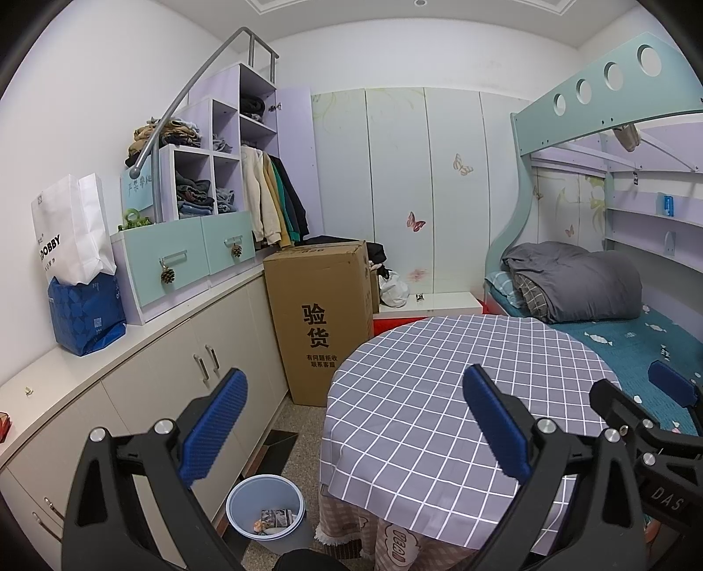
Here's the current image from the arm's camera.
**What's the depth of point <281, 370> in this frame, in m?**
approx. 1.39 m

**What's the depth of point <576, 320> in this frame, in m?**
approx. 1.06 m

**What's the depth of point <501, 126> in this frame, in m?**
approx. 1.42 m

